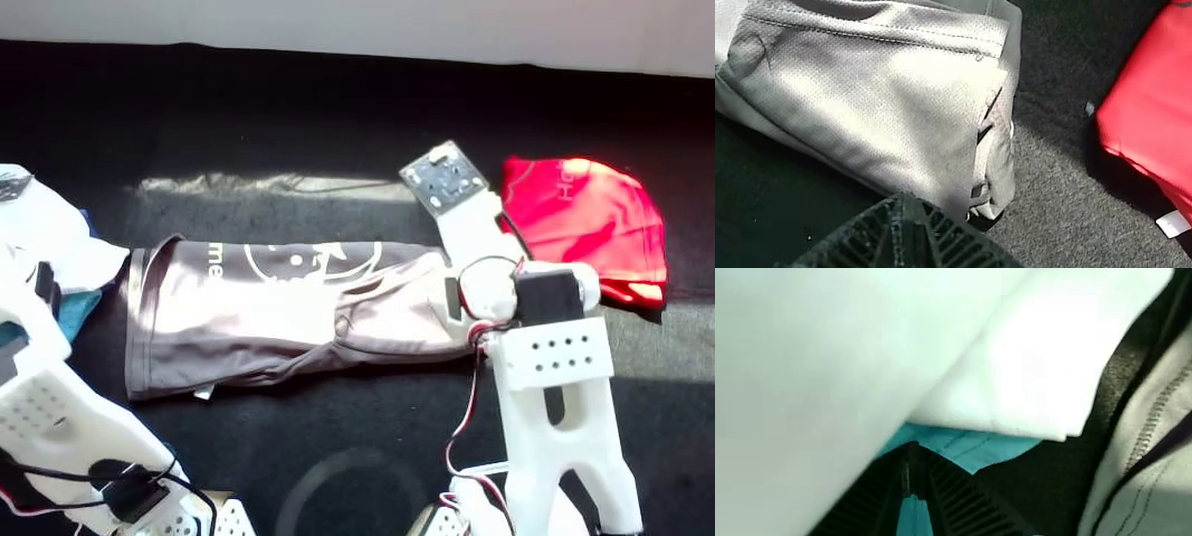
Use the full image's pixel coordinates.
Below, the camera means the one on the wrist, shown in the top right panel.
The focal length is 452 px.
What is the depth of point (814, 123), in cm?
21.6
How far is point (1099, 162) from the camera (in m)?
0.265
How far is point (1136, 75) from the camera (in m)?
0.246
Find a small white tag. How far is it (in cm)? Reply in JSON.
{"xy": [1173, 222], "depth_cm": 27.0}
